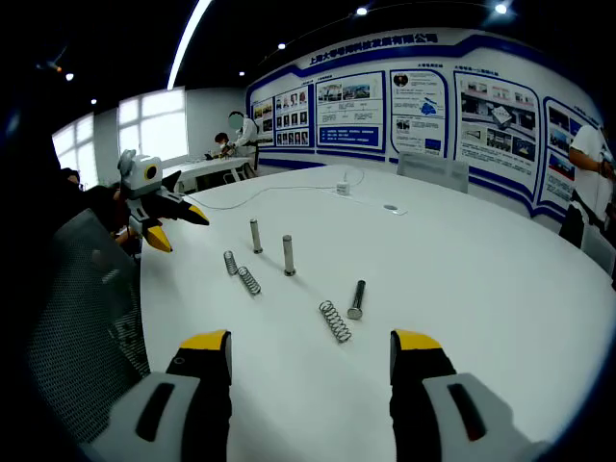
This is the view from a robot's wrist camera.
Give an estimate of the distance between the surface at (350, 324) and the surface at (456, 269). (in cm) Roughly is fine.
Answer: around 22 centimeters
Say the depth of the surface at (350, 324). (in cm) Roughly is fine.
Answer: around 20 centimeters
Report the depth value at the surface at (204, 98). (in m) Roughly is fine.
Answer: around 3.33 meters
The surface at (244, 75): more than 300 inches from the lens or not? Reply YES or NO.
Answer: NO
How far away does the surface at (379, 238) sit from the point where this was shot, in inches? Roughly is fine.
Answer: around 15 inches
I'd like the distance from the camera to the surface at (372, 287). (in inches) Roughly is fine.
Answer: around 10 inches
